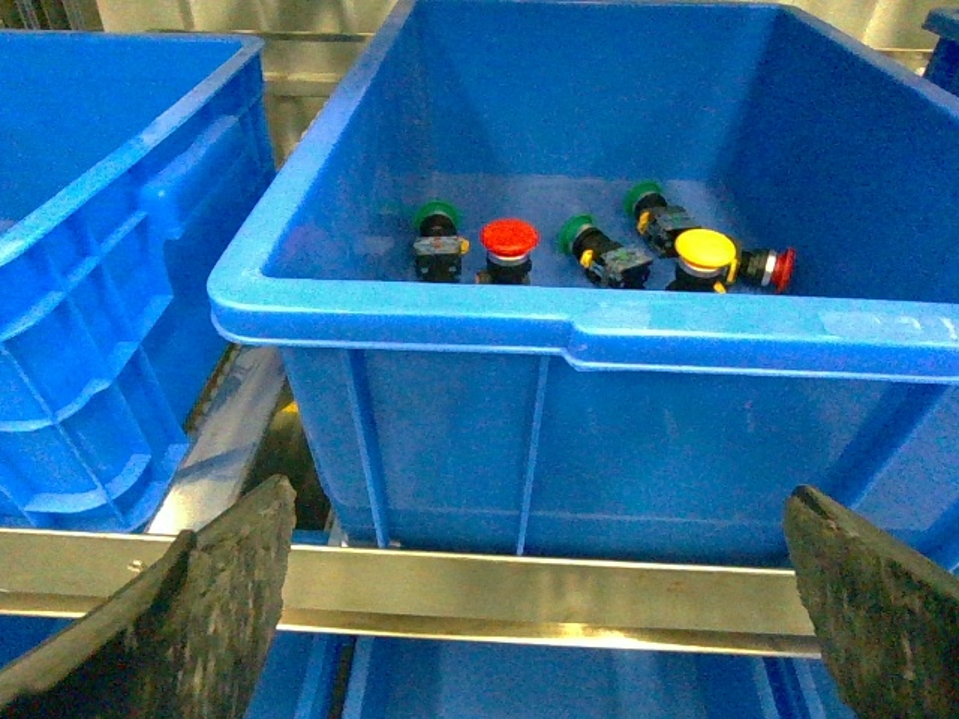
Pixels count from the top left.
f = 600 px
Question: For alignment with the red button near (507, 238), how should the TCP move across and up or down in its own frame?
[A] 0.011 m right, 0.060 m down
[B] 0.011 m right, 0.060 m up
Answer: A

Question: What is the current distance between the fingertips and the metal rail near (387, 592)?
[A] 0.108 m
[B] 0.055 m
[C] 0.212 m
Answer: C

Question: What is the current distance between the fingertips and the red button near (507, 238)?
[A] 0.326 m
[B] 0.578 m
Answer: A

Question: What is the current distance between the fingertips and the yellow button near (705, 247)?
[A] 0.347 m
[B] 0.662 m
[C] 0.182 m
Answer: A

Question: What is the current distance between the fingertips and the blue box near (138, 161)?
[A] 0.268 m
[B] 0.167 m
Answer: A

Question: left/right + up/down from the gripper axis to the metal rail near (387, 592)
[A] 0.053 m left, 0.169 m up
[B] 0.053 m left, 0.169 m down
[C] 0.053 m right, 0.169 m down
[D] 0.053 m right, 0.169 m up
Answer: B

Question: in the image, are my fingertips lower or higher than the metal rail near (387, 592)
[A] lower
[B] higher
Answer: B

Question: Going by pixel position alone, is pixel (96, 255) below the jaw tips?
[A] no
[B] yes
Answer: A

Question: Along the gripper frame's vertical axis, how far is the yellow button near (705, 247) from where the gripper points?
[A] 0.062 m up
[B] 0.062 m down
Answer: B

